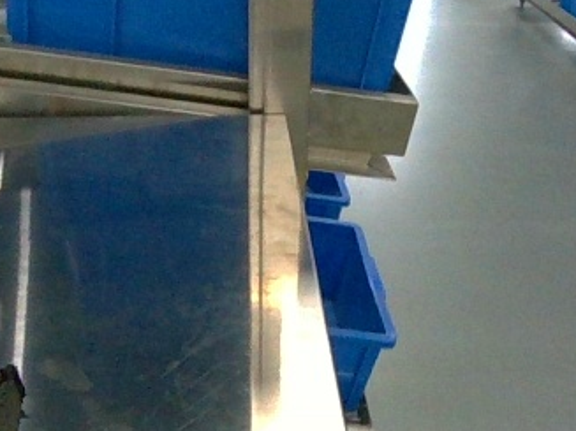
- Range to the steel table near (140, 319), in cm?
- 44.0 centimeters
- In this photo, does the spot at (46, 60) lie less than 200 centimeters from the point the shot was taken from? Answer yes or no.
- yes
- How far is the spot at (76, 352) to the spot at (282, 83), in cm?
- 41.5 centimeters
- Is the spot at (27, 87) less than 100 centimeters away from where the picture was taken? Answer yes or no.
- yes
- Identify whichever of the spot at (55, 352) and the spot at (288, 58) lies farther from the camera.
- the spot at (288, 58)
- Can you tell me whether the spot at (92, 400) or the spot at (282, 83) is closer to the camera?
- the spot at (92, 400)
- Given 89 centimeters, is the spot at (76, 352) nearer the camera than that? Answer yes or no.
- yes
